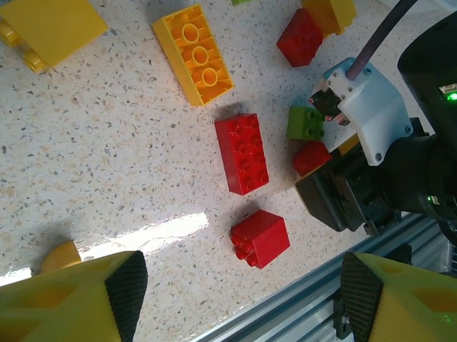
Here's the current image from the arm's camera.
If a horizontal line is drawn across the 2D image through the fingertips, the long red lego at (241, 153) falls above it.
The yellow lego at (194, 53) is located 6.4 inches from the end effector's fingertips.
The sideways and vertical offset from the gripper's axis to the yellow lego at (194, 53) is 1.4 inches left and 1.7 inches up.
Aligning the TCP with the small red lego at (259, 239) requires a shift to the right.
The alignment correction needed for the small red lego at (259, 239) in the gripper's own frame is 0.5 inches right and 4.0 inches down.
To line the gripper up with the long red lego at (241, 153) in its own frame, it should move 0.1 inches left and 1.3 inches down.
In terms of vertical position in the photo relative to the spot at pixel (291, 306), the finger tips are further up.
